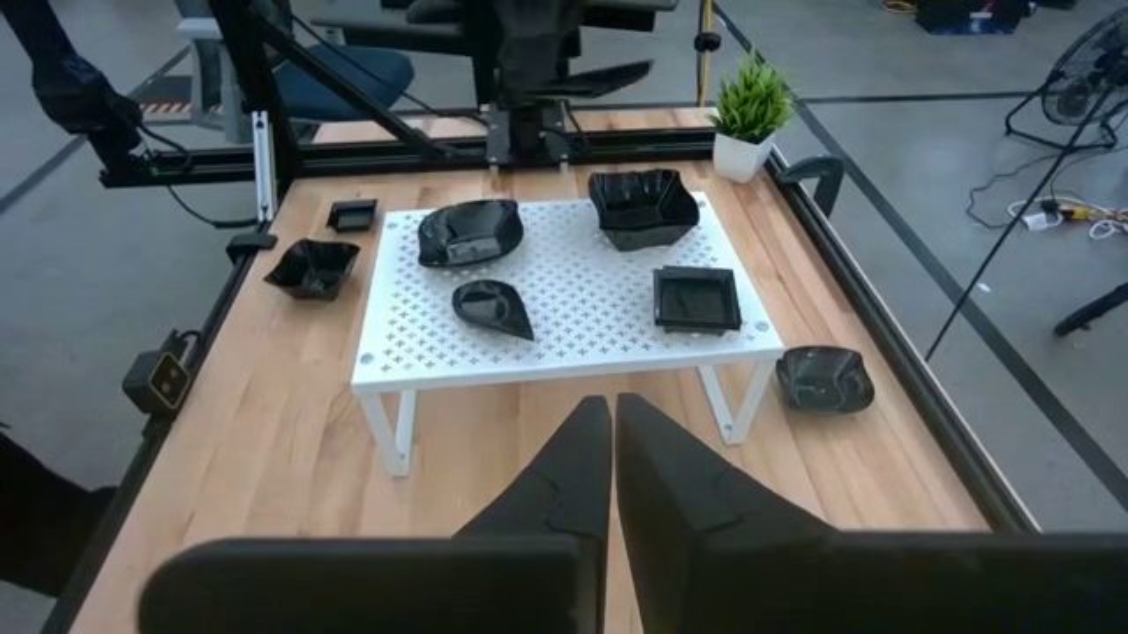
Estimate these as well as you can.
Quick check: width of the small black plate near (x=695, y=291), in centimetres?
6.3cm
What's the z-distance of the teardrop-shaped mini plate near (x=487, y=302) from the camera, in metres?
0.431m
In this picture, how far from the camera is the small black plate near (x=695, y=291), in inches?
17.6in
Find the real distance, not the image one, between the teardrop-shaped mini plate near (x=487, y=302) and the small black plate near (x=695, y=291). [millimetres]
162mm
